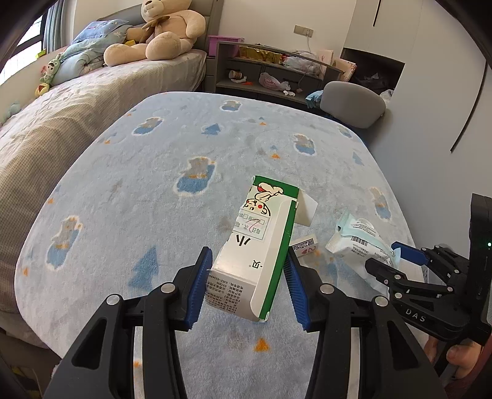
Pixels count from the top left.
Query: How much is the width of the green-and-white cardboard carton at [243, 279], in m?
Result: My estimate is 0.035 m.
